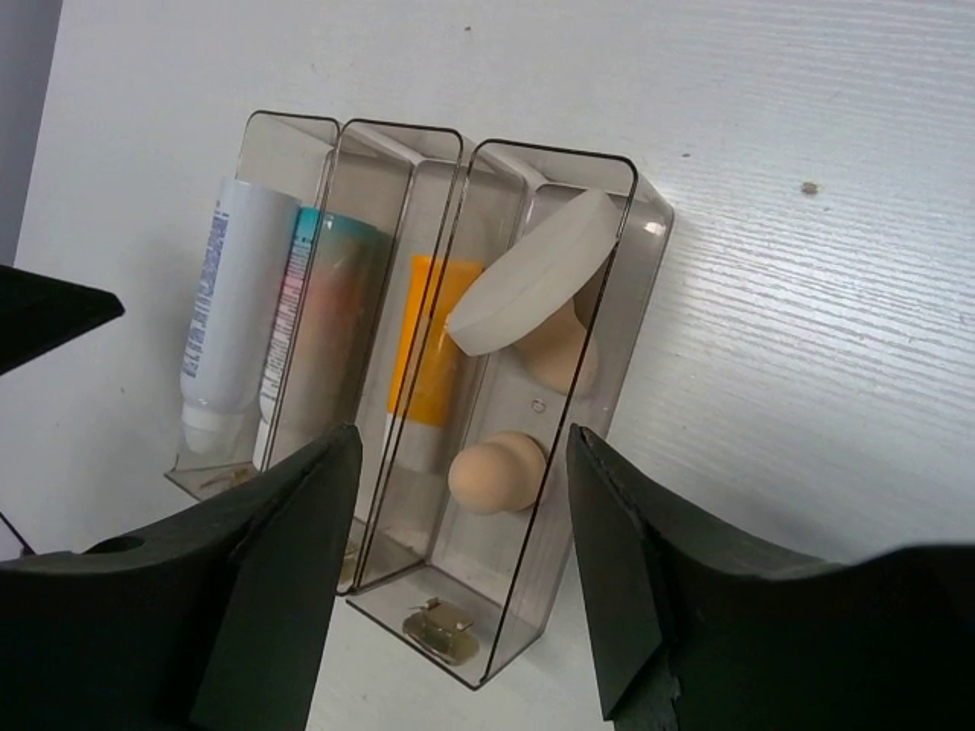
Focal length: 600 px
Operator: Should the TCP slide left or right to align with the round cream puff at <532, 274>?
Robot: right
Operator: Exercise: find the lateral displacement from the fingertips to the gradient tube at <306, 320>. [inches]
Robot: left by 3.6 inches
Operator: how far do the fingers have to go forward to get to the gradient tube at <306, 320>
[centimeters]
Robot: around 13.9 centimeters
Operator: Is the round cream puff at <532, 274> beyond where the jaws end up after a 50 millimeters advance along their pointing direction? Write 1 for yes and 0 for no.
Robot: 1
